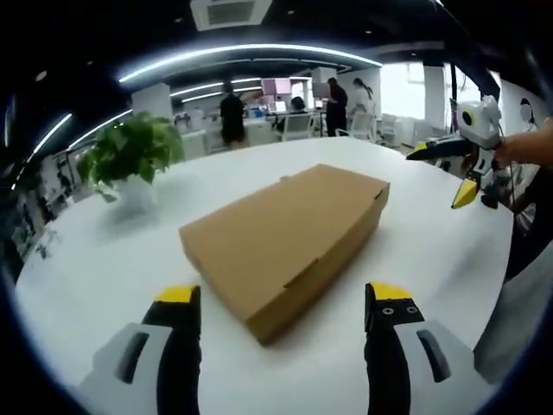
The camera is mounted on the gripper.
Q: which one closer to camera, the spot at pixel (327, 336) or the spot at pixel (296, 74)? Format: JSON
A: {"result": "spot at pixel (327, 336)"}
Q: Tell me if the spot at pixel (212, 115) is beyond 2 meters from the camera. Format: JSON
A: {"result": true}
Q: For this image, determine the depth of the spot at pixel (244, 281). Use metres. Format: JSON
A: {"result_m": 0.14}
Q: Give me the depth of the spot at pixel (355, 226). Use metres. Format: JSON
A: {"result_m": 0.20}
